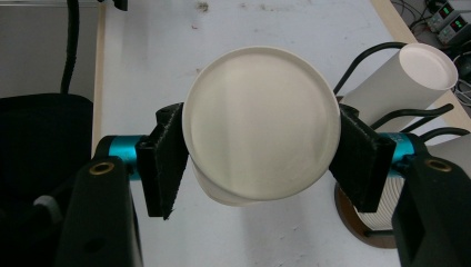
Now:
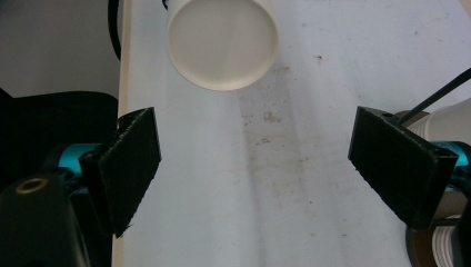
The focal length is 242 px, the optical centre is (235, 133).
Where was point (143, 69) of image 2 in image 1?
[117, 66]
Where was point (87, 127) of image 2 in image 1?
[62, 124]
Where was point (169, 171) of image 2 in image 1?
hidden
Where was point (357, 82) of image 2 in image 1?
hidden
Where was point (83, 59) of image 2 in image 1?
[55, 68]
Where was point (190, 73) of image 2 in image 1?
moved
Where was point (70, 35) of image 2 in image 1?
[41, 44]
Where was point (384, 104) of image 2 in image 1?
hidden
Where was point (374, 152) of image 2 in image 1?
on the gripper
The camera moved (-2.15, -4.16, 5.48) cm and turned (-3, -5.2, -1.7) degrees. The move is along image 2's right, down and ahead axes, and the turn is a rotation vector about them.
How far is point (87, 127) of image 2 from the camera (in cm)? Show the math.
In image 1: (62, 124)
Lens distortion: small
With the camera's turn undone = (62, 124) rotated by (3, 5.2, 1.7) degrees = (93, 108)
Shift in y = 108 - 127 = -19 px
Pixels from centre = 108 - 133 = -25 px
Depth = (focal length * move down - pixels from centre * move ahead) / shift = (242 * (-4.16) - (-25) * 5.48) / (-19) = (-1006.72 - (-137)) / (-19) = -869.72 / (-19) = 45.8 cm
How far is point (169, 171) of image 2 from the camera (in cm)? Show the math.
In image 1: hidden, so can't triangulate
Depth by eye: about 27.0 cm
